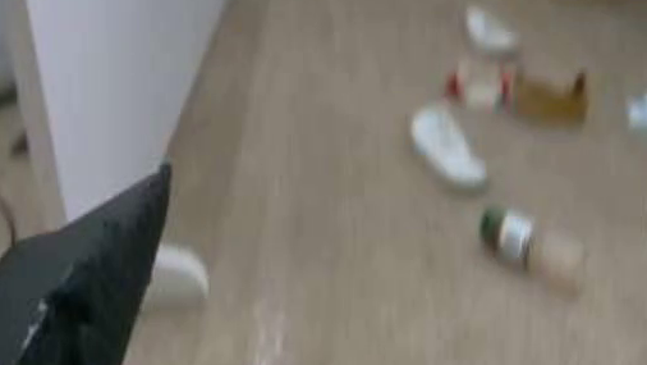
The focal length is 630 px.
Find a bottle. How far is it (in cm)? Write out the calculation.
Pixel: (554, 255)
Edge pixels: (482, 220), (582, 271)
Span in the image = √((582 - 482)² + (271 - 220)²) = 112 px
True span ≈ 16.4 cm
Distance from the camera = focal length · true span / span in the image = 630 · 16.4 / 112 = 92.2 cm
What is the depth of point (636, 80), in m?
1.574
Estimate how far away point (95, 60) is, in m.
0.856
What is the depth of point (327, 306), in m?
0.912
